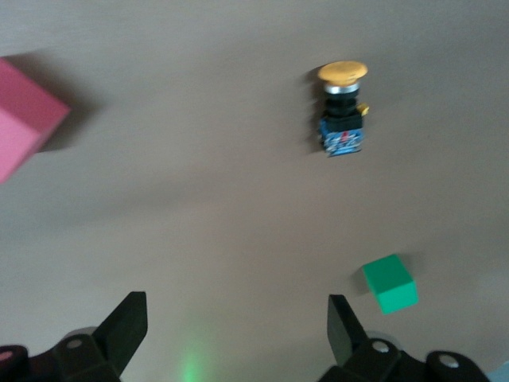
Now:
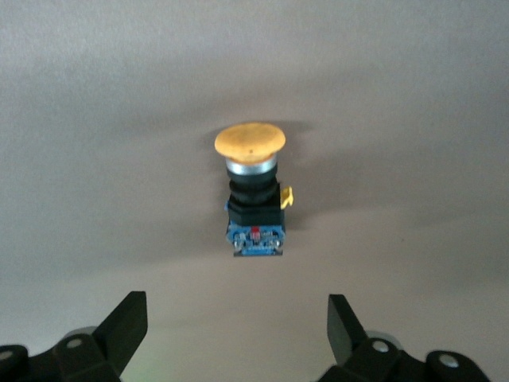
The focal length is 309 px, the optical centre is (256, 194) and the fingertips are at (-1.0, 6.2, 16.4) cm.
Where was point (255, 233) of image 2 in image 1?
[344, 136]
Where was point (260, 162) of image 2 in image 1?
[351, 84]
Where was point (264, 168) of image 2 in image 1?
[352, 89]
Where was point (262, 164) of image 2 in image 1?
[351, 86]
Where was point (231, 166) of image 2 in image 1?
[330, 89]
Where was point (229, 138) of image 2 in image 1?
[328, 70]
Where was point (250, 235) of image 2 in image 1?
[342, 139]
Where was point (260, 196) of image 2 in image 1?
[348, 109]
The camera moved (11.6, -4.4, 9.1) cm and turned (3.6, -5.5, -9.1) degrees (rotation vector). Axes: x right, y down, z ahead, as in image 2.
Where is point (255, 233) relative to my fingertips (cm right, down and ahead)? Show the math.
In image 1: (344, 136)
Lens distortion: small
Corrected for the turn = (344, 136) rotated by (-3.6, 5.5, 9.1) degrees = (383, 172)
Shift in x = 383 - 255 = 128 px
Pixels from centre = 383 - 256 = 127 px
Depth = (focal length * move right - pixels from centre * move ahead) / shift = (309 * 11.6 - 127 * 9.1) / 128 = (3584.4 - 1155.7) / 128 = 2428.7 / 128 = 19.0 cm
Right of the camera = (x - centre x) * depth / focal length = (255 - 256) * 19.0 / 309 = -0.1 cm
Down from the camera = (y - centre y) * depth / focal length = (233 - 194) * 19.0 / 309 = 2.4 cm
From the fingertips = (right, down, depth) - fingertips = (-0.1, 2.4, 19.0) - (-1.0, 6.2, 16.4) = (0.9, -3.8, 2.6) cm
Would closing now pinch that exact spot? no
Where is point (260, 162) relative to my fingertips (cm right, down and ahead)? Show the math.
In image 1: (351, 84)
Lens distortion: small
Corrected for the turn = (351, 84) rotated by (-3.6, 5.5, 9.1) degrees = (398, 121)
Shift in x = 398 - 260 = 138 px
Pixels from centre = 398 - 256 = 142 px
Depth = (focal length * move right - pixels from centre * move ahead) / shift = (309 * 11.6 - 142 * 9.1) / 138 = (3584.4 - 1292.2) / 138 = 2292.2 / 138 = 16.6 cm
Right of the camera = (x - centre x) * depth / focal length = (260 - 256) * 16.6 / 309 = 0.2 cm
Down from the camera = (y - centre y) * depth / focal length = (162 - 194) * 16.6 / 309 = -1.7 cm
From the fingertips = (right, down, depth) - fingertips = (0.2, -1.7, 16.6) - (-1.0, 6.2, 16.4) = (1.2, -7.9, 0.2) cm
Would closing now pinch that exact spot? no
